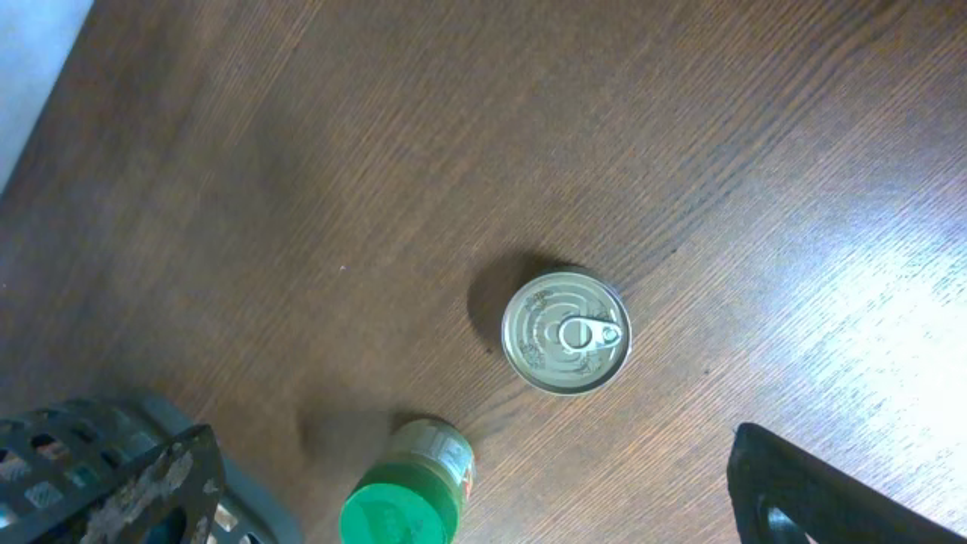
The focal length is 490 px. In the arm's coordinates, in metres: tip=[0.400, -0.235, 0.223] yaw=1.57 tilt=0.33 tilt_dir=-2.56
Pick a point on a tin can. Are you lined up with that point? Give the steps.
Tin can: at (565, 327)
Where the gripper would land: (545, 278)
Error right in the picture ≈ 0.013 m
Error up in the picture ≈ -0.029 m
Picture right, in the arm's axes = (cos(yaw), sin(yaw)) = (cos(1.57), sin(1.57)) = (0.001, 1.000)
Picture up, in the arm's axes = (-sin(yaw), cos(yaw)) = (-1.000, 0.001)
Move = error right * picture right + error up * picture up = 0.013 * (0.001, 1.000) + (-0.029) * (-1.000, 0.001) = (0.029, 0.013) m
Target = tip + move = (0.400, -0.235) + (0.029, 0.013) = (0.429, -0.222) m
Length of the move = sqrt(0.029^2 + 0.013^2) = 0.032 m
Lined up (within 0.02 m)? 0.032 >= 0.02, so no
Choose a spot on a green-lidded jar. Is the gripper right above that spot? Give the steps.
Green-lidded jar: at (404, 505)
Where the gripper would land: (545, 278)
Error right in the picture ≈ -0.073 m
Error up in the picture ≈ -0.123 m
Picture right, in the arm's axes = (cos(yaw), sin(yaw)) = (cos(1.57), sin(1.57)) = (0.001, 1.000)
Picture up, in the arm's axes = (-sin(yaw), cos(yaw)) = (-1.000, 0.001)
Move = error right * picture right + error up * picture up = -0.073 * (0.001, 1.000) + (-0.123) * (-1.000, 0.001) = (0.123, -0.073) m
Target = tip + move = (0.400, -0.235) + (0.123, -0.073) = (0.523, -0.308) m
Length of the move = sqrt(0.123^2 + (-0.073)^2) = 0.143 m
Lined up (within 0.02 m)? 0.143 >= 0.02, so no
